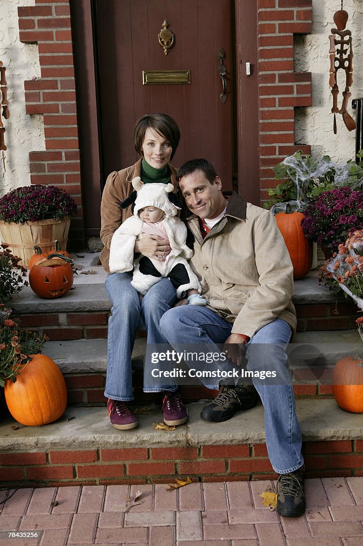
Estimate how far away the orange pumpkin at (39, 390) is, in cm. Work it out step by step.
Opposite edges: (36, 354), (36, 426)
Physical size ≈ 33.8 cm
Size in the image = 426 - 354 = 72 px
Focal length ≈ 560 px
Distance = focal length * physical size / size in the image = 560 * 33.8 / 72 = 262.9 cm
